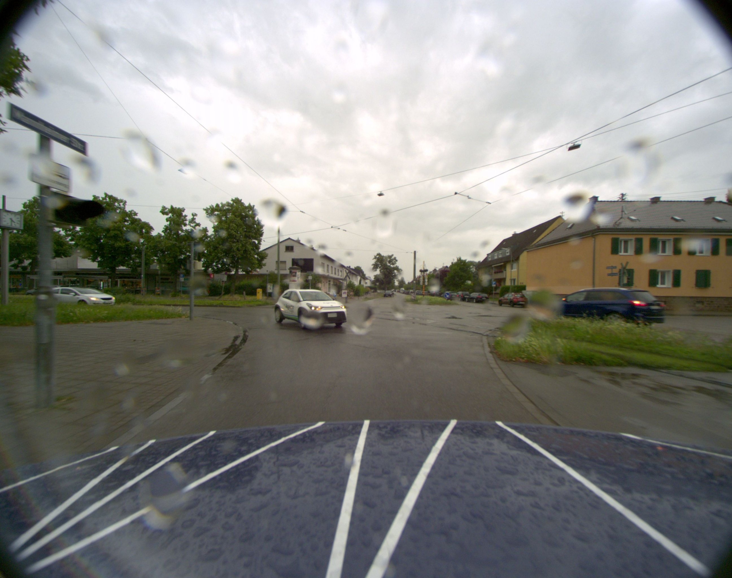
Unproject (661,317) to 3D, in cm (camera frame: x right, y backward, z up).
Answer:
(1131, -990, -101)

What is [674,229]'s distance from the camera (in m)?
21.7

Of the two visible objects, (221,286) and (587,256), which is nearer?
(587,256)

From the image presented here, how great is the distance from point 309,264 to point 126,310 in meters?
28.5

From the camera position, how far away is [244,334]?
31.2 feet

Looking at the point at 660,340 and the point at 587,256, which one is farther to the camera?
the point at 587,256

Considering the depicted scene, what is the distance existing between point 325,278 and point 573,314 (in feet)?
119

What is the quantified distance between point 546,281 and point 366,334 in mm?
28046

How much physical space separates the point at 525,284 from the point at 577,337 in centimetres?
2893

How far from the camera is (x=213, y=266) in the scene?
111 feet

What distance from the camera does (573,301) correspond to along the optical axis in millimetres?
12417

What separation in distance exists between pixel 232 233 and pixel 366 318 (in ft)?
77.8

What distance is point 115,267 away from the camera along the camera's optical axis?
3412 cm

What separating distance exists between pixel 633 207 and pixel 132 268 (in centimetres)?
5780

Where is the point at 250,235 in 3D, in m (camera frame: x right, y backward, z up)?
(-14.51, -31.81, 6.99)

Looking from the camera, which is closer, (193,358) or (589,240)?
(193,358)

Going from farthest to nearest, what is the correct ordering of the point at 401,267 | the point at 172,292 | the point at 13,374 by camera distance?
1. the point at 401,267
2. the point at 172,292
3. the point at 13,374

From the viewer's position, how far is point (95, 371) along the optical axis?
5.11 meters

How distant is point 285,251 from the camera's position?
41.6 m

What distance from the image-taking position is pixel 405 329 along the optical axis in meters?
10.1

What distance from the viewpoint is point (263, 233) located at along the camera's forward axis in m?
33.5

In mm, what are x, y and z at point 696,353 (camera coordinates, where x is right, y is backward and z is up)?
(8093, -6315, -1516)

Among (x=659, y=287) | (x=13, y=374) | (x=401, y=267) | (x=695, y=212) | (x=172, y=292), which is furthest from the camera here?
(x=401, y=267)
